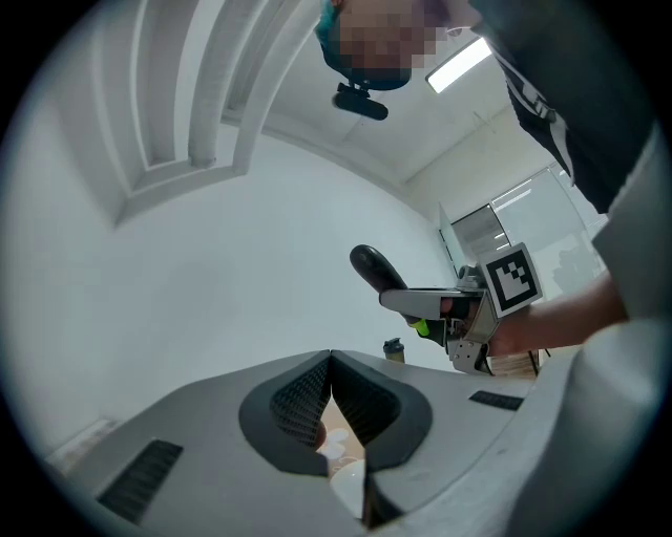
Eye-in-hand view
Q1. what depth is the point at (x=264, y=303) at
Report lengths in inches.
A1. 22.7 inches.

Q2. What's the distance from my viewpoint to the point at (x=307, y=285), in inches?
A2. 28.0 inches.

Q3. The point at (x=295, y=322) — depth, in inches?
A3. 24.4 inches.

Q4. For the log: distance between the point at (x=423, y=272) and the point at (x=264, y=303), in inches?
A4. 58.6 inches.

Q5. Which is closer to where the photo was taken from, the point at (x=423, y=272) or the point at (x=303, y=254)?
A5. The point at (x=303, y=254).

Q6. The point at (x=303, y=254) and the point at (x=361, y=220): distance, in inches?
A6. 23.9 inches.

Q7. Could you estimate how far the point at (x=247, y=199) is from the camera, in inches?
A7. 26.9 inches.

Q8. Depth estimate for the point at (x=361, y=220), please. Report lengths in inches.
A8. 45.7 inches.

